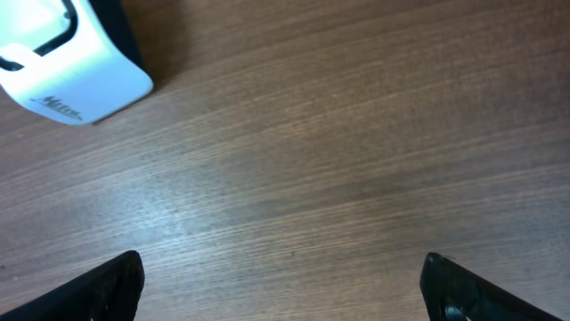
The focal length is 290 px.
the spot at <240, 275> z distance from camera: 21.7cm.
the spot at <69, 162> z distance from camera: 25.9cm.
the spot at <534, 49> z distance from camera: 19.3cm.
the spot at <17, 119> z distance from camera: 27.6cm.
